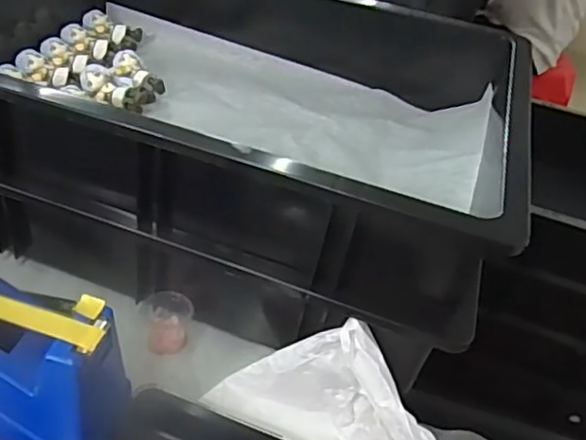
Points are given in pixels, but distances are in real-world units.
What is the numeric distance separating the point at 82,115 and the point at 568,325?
25.32 inches

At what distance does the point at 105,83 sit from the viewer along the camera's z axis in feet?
1.735

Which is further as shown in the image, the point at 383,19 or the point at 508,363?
the point at 508,363

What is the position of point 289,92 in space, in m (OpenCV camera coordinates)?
(-0.005, -0.123, 0.601)

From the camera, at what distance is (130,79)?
0.550 meters

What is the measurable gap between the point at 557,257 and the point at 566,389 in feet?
0.656

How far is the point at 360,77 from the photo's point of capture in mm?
672

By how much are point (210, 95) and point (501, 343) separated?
0.509 meters

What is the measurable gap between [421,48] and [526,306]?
1.118ft

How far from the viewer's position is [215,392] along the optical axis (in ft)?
1.430

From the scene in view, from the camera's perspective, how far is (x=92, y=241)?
1.651 feet

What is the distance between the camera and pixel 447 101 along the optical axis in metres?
0.658

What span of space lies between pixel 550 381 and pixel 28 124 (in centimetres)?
74.1

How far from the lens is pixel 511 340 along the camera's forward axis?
0.829 metres

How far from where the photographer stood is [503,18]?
1.437 meters

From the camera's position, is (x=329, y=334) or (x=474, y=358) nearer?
(x=329, y=334)

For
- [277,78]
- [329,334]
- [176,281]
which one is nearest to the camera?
[329,334]

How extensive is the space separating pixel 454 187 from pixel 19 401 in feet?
1.110

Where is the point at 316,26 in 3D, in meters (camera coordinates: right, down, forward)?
(0.023, -0.201, 0.655)

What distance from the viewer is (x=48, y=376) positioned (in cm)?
33.4

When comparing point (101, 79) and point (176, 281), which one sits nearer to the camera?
point (176, 281)

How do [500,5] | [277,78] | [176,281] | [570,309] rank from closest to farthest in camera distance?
1. [176,281]
2. [277,78]
3. [570,309]
4. [500,5]

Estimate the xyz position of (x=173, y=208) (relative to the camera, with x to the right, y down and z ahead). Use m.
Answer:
(-0.084, -0.008, 0.429)
